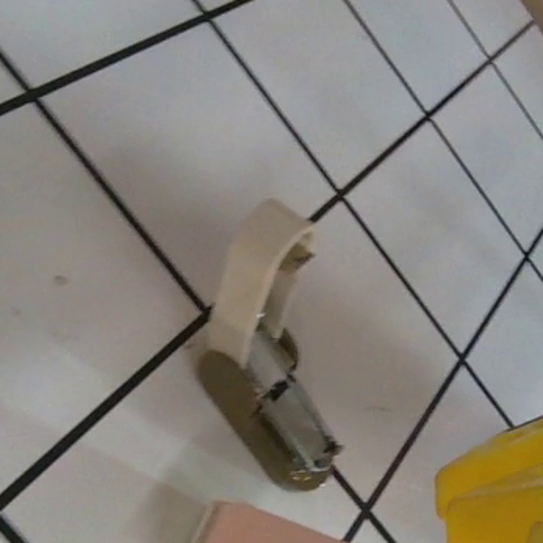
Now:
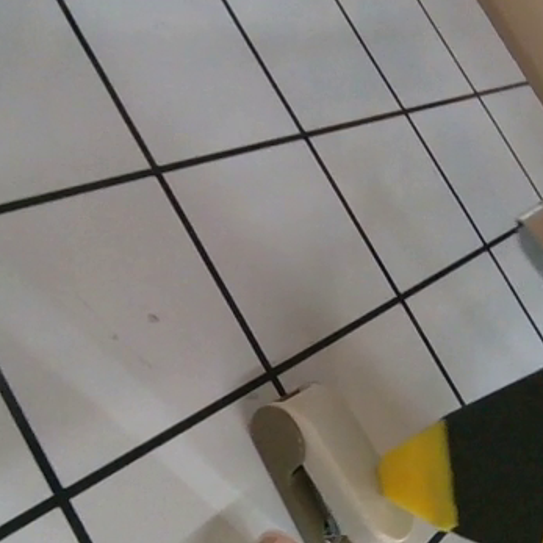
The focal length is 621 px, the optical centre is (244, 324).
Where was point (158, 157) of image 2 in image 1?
[32, 76]
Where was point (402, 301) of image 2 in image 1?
[343, 199]
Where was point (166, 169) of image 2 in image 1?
[44, 91]
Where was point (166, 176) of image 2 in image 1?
[45, 100]
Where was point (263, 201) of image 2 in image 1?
[168, 108]
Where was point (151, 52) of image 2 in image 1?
out of view
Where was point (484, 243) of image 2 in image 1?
[425, 111]
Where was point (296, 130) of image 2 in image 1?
[197, 13]
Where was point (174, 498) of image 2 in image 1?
[120, 479]
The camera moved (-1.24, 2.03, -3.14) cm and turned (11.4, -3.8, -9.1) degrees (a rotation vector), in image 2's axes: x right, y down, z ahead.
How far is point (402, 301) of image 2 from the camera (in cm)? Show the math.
In image 1: (343, 199)
Lens distortion: small
Without the rotation = (343, 199) rotated by (-11.4, 3.8, 9.1) degrees = (392, 343)
Shift in y = 343 − 301 = 42 px
Pixels from centre = 343 − 324 = 19 px
Depth = (focal length × move down − pixels from centre × move ahead) ÷ shift = (621 × 2.03 − 19 × (-3.14)) ÷ 42 = (1260.63 − (-59.66)) ÷ 42 = 1320.29 ÷ 42 = 31.4 cm
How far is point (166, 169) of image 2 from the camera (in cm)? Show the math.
In image 1: (44, 91)
Lens distortion: small
Without the rotation = (44, 91) rotated by (-11.4, 3.8, 9.1) degrees = (125, 203)
Shift in x = 125 − 166 = -41 px
Pixels from centre = 125 − 244 = -119 px
Depth = (focal length × move right − pixels from centre × move ahead) ÷ shift = (621 × (-1.24) − (-119) × (-3.14)) ÷ (-41) = (-770.04 − 373.66) ÷ (-41) = -1143.7 ÷ (-41) = 27.9 cm
